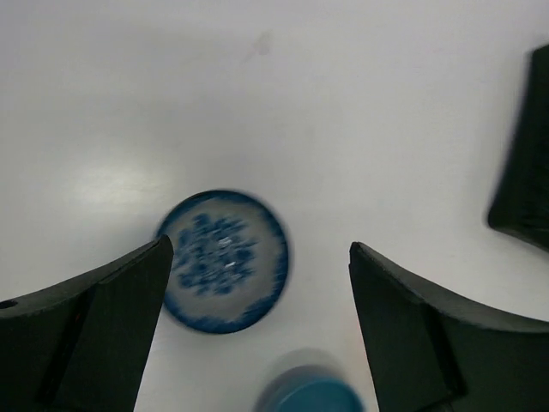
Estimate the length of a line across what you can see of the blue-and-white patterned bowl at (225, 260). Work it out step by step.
Real size ≈ 12.0 cm
Opposite edges: (216, 189), (233, 332)
Size in pixels = √((233 − 216)² + (332 − 189)²) = 144 px
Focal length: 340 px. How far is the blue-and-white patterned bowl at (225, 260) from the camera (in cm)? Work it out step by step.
Depth = focal length × real size ÷ size in pixels = 340 × 12.0 ÷ 144 = 28.3 cm
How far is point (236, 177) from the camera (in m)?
0.340
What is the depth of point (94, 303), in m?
0.088
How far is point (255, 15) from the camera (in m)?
0.350
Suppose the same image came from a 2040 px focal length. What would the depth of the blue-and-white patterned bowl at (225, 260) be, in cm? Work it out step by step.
Depth = focal length × real size ÷ size in pixels = 2040 × 12.0 ÷ 144 = 170.0 cm
